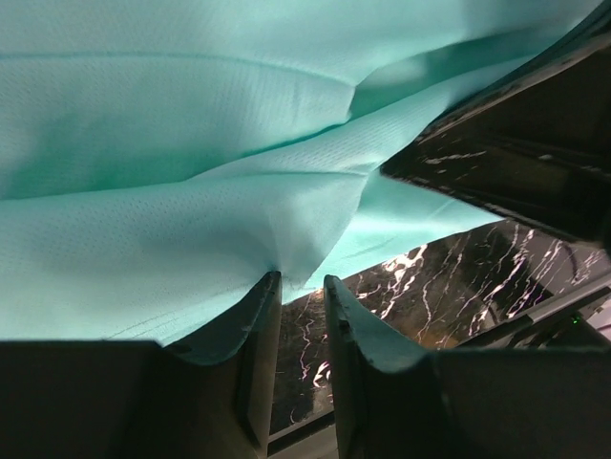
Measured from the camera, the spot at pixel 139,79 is 4 in away.
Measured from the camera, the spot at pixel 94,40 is 4 in away.
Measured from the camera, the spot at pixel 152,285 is 5 in away.
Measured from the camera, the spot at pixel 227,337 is 3 in away.
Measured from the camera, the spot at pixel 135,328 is 6 in away.
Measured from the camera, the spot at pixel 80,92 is 4 in away.
